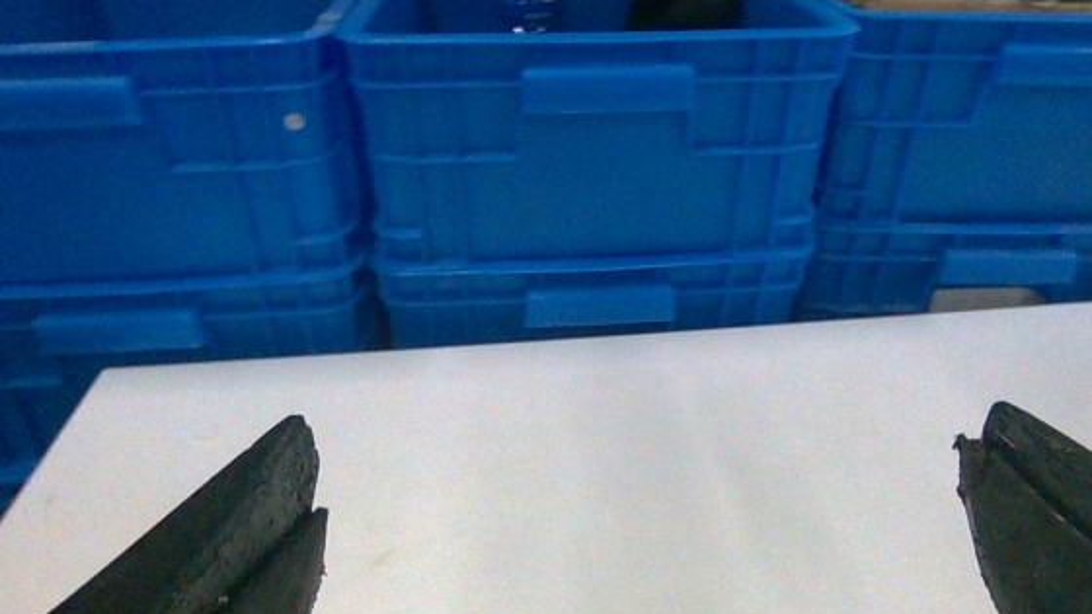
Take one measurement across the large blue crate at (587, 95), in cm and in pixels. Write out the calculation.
Physical size ≈ 28.9 cm
Endpoints: (359, 100), (831, 90)
Size in the image = √((831 − 359)² + (100 − 90)²) = 472 px
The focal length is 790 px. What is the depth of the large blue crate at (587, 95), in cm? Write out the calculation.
Distance from the camera = focal length × physical size ÷ size in the image = 790 × 28.9 ÷ 472 = 48.4 cm
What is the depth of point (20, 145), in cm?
44.5
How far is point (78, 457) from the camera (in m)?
0.45
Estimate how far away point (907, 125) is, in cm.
54.8
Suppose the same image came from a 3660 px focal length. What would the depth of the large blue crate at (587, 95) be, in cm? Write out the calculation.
Distance from the camera = focal length × physical size ÷ size in the image = 3660 × 28.9 ÷ 472 = 224.1 cm
